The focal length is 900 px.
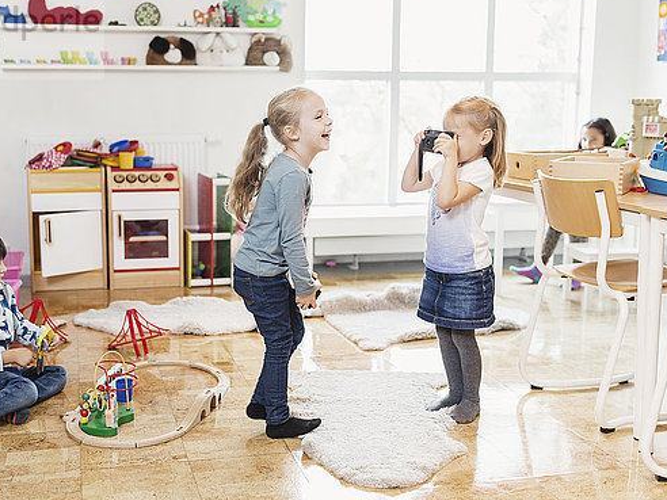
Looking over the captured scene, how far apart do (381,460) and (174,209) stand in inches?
102

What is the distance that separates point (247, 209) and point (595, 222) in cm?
104

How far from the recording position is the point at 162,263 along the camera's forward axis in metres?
4.78

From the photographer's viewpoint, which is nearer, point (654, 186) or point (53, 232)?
point (654, 186)

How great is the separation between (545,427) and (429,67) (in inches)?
133

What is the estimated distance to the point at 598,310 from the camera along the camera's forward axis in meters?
4.37

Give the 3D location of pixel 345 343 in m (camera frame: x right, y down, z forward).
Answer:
(0.05, 0.39, 3.73)

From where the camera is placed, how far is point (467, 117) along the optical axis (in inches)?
107

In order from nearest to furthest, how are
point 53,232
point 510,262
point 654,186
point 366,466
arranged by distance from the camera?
point 366,466 < point 654,186 < point 53,232 < point 510,262

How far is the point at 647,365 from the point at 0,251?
1988mm

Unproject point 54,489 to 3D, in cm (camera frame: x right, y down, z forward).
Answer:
(-71, 61, 228)

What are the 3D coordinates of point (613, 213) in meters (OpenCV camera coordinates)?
(0.82, -0.11, 2.66)

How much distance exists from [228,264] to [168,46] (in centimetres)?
128

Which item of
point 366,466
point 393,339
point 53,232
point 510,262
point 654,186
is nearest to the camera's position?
point 366,466

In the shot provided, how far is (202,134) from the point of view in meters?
5.20

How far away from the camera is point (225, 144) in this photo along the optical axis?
17.2 feet

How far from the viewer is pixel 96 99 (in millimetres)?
5002

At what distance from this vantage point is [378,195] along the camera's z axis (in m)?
5.74

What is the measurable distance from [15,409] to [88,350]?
33.1 inches

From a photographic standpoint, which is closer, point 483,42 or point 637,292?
point 637,292

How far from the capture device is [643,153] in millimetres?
3420

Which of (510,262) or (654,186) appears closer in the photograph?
(654,186)

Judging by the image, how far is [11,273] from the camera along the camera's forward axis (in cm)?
396
